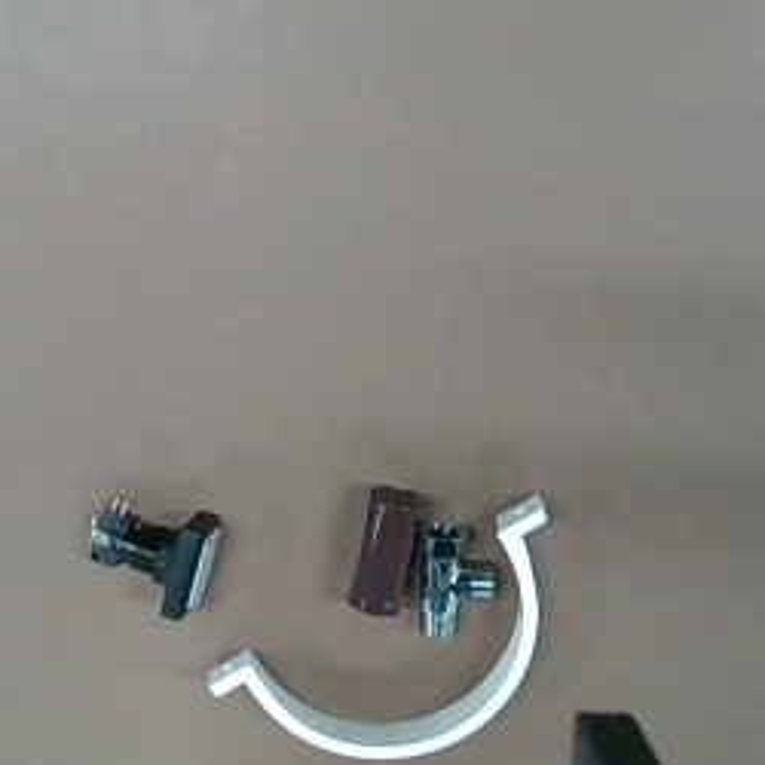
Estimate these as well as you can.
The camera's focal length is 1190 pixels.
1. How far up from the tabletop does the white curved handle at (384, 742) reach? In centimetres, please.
2.3
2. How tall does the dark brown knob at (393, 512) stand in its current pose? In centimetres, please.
2.5
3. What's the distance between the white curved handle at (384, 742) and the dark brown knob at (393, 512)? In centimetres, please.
13.2
